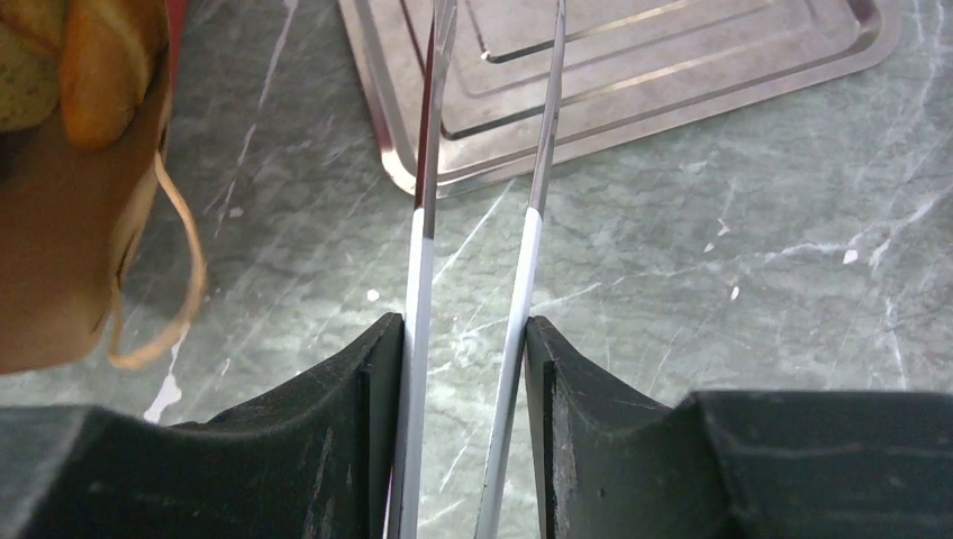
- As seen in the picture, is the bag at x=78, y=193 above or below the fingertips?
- above
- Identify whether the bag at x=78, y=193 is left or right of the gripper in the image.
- left
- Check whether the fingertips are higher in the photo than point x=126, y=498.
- yes
